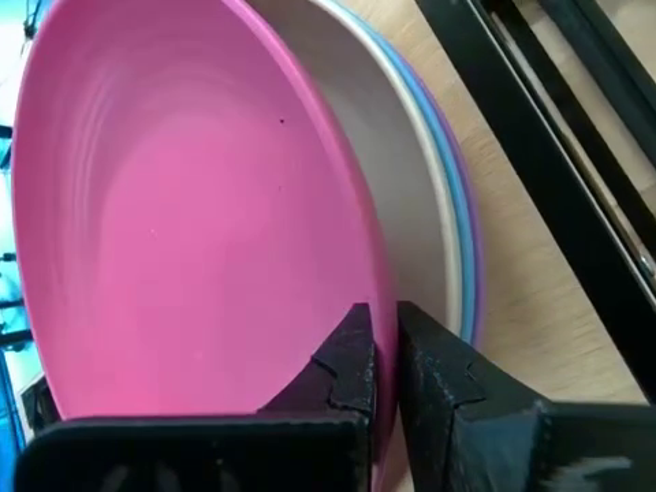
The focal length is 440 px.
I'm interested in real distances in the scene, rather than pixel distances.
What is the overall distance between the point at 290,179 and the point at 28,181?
0.412 ft

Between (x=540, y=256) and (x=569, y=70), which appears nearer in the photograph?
(x=540, y=256)

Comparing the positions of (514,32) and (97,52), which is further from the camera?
(514,32)

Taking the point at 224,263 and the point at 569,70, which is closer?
the point at 224,263

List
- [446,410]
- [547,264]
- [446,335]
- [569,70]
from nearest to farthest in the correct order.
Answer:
[446,410]
[446,335]
[547,264]
[569,70]

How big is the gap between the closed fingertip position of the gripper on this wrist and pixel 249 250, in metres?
0.054

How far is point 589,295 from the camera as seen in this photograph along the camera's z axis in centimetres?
10.1

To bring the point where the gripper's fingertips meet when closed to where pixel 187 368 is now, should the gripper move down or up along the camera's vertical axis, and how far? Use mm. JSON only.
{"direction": "down", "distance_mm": 26}

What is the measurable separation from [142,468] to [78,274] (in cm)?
17.9

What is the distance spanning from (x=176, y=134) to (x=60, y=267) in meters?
0.087

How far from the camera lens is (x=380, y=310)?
8.4 centimetres

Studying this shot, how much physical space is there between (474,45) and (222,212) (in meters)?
0.090

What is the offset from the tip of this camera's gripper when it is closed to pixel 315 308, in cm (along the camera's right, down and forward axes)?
(-1.8, -0.1, 1.7)

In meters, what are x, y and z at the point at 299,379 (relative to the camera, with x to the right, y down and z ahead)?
(-0.004, 0.020, 0.068)

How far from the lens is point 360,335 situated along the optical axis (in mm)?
85

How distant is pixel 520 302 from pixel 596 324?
2.2 cm

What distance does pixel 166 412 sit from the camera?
0.167 m

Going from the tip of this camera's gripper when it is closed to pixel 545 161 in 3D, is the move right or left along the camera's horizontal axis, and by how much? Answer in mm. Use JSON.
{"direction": "right", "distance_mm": 39}

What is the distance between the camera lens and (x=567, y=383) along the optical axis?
5.19 inches

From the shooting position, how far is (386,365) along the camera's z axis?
84mm

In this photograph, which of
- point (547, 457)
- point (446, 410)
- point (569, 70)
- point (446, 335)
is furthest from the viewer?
point (569, 70)

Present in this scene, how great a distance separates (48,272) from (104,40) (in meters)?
0.100

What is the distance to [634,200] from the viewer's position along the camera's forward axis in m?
0.233

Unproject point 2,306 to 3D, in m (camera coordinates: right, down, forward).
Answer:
(-2.210, 0.414, 3.056)

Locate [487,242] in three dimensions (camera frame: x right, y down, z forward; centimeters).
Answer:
(5.2, -0.1, 14.4)

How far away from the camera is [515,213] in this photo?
0.450 ft

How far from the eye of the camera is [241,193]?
0.140 metres
